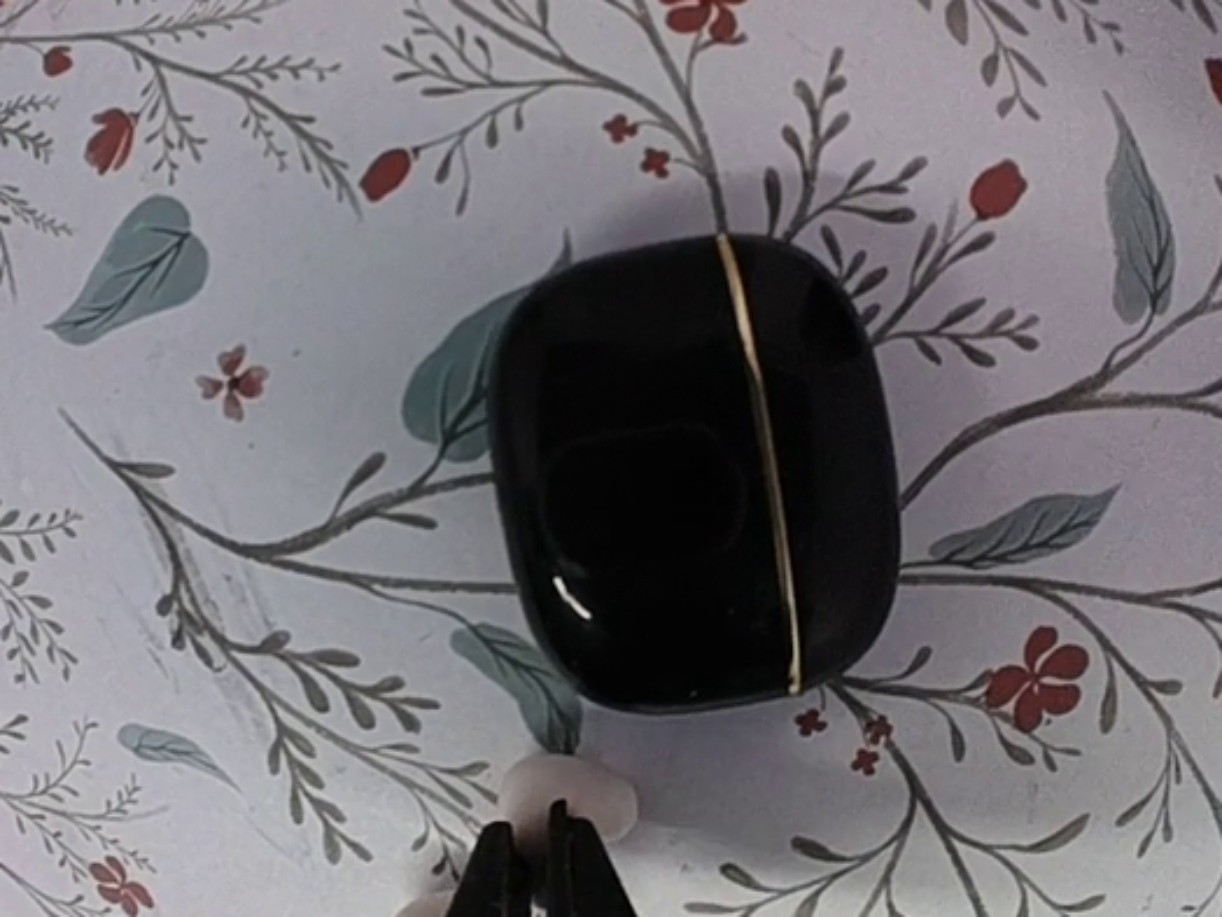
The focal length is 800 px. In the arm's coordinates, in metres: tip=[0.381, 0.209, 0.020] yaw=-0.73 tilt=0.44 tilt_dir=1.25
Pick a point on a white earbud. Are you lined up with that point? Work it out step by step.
White earbud: at (581, 787)
Where the gripper would land: (553, 802)
Offset right in the picture ≈ 0.005 m
Offset up in the picture ≈ 0.005 m
Picture right, in the arm's axes = (cos(yaw), sin(yaw)) = (cos(-0.73), sin(-0.73)) = (0.745, -0.667)
Picture up, in the arm's axes = (-sin(yaw), cos(yaw)) = (0.667, 0.745)
Move = offset right × picture right + offset up × picture up = 0.005 × (0.745, -0.667) + 0.005 × (0.667, 0.745) = (0.007, 0.000) m
New position = tip + move = (0.381, 0.209) + (0.007, 0.000) = (0.388, 0.209) m
Length of the move = √(0.007² + 0.000²) = 0.007 m
Lined up (within 0.02 m)? 0.007 < 0.02, so yes
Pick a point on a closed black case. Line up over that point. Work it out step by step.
Closed black case: at (691, 472)
Where the gripper would land: (553, 802)
Offset right in the picture ≈ 0.019 m
Offset up in the picture ≈ 0.049 m
Picture right, in the arm's axes = (cos(yaw), sin(yaw)) = (cos(-0.73), sin(-0.73)) = (0.745, -0.667)
Picture up, in the arm's axes = (-sin(yaw), cos(yaw)) = (0.667, 0.745)
Move = offset right × picture right + offset up × picture up = 0.019 × (0.745, -0.667) + 0.049 × (0.667, 0.745) = (0.047, 0.024) m
New position = tip + move = (0.381, 0.209) + (0.047, 0.024) = (0.428, 0.233) m
Length of the move = √(0.047² + 0.024²) = 0.053 m
Lined up before moving (within 0.02 m)? 0.053 ≥ 0.02, so no
